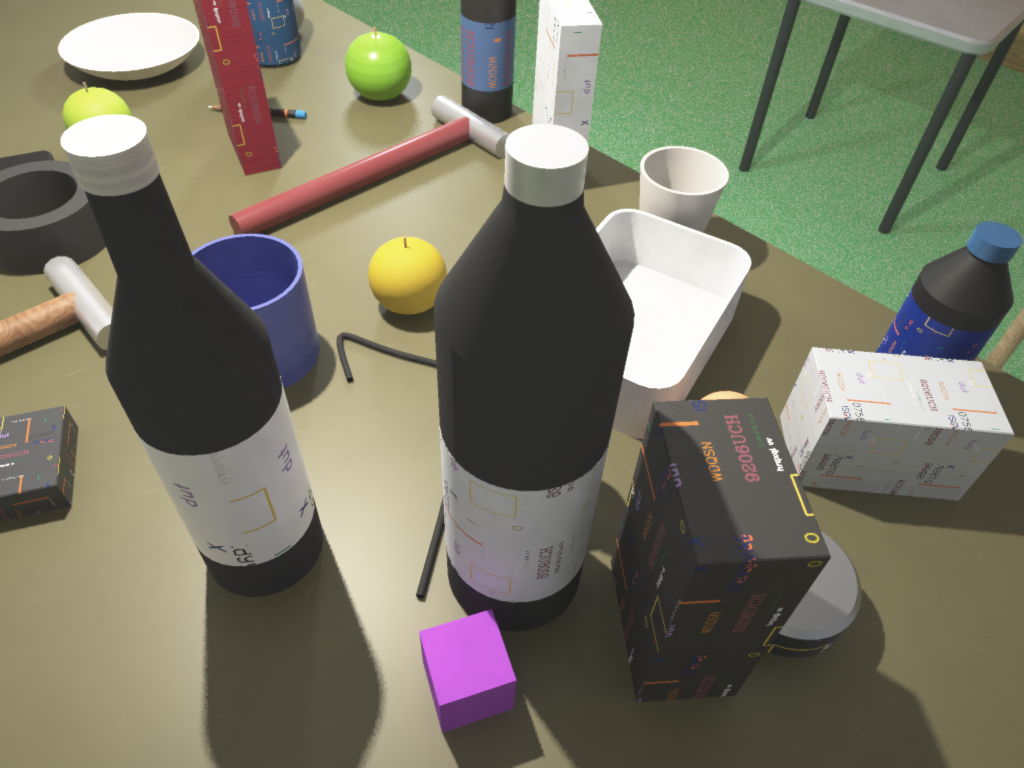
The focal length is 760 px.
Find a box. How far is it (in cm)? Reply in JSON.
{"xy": [566, 64], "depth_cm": 69.9}
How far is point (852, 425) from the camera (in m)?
0.51
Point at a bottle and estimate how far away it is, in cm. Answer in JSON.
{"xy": [528, 386], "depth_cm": 30.7}
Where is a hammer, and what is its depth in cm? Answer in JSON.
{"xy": [60, 310], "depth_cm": 62.3}
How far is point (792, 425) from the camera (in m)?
0.57
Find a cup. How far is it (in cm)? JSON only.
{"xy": [681, 177], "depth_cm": 72.7}
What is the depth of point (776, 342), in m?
0.66
